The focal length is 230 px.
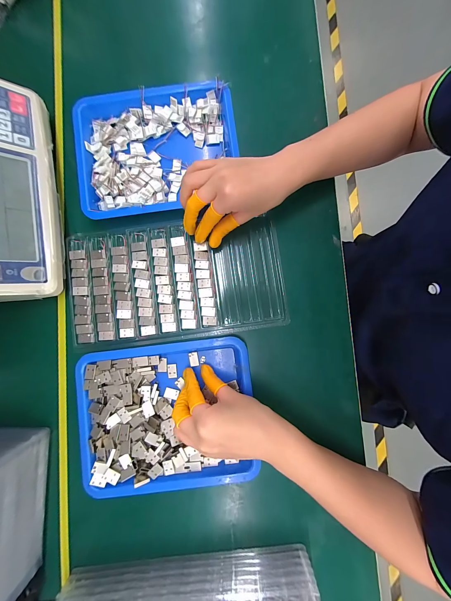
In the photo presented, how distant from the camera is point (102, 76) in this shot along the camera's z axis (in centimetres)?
46.0

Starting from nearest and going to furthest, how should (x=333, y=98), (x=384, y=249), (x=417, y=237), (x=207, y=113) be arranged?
(x=417, y=237) < (x=384, y=249) < (x=207, y=113) < (x=333, y=98)

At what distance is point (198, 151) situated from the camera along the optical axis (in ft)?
1.096

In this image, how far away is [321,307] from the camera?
318mm

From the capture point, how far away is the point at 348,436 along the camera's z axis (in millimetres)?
302

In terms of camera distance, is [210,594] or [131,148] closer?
[210,594]

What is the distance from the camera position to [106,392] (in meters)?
0.293

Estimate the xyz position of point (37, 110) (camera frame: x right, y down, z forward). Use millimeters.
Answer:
(-252, -256, 313)

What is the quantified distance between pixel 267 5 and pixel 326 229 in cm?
36.4

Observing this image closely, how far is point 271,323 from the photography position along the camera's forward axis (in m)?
0.317

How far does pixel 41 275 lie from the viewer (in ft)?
0.967

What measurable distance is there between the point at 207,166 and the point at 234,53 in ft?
0.879

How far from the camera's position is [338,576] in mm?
300

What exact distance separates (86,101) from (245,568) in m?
0.630

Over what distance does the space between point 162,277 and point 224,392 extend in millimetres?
169

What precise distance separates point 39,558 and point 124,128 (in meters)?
0.574

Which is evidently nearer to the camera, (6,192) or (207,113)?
(6,192)

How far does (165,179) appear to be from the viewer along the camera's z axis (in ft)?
1.080

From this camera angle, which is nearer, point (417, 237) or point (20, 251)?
point (417, 237)

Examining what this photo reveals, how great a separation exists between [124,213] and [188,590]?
448 millimetres

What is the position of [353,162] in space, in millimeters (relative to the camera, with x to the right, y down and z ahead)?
(167, -181, 303)

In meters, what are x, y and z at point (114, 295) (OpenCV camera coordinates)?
(-0.150, -0.006, 0.316)

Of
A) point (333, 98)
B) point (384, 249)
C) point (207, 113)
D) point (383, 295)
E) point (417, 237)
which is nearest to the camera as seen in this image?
point (417, 237)
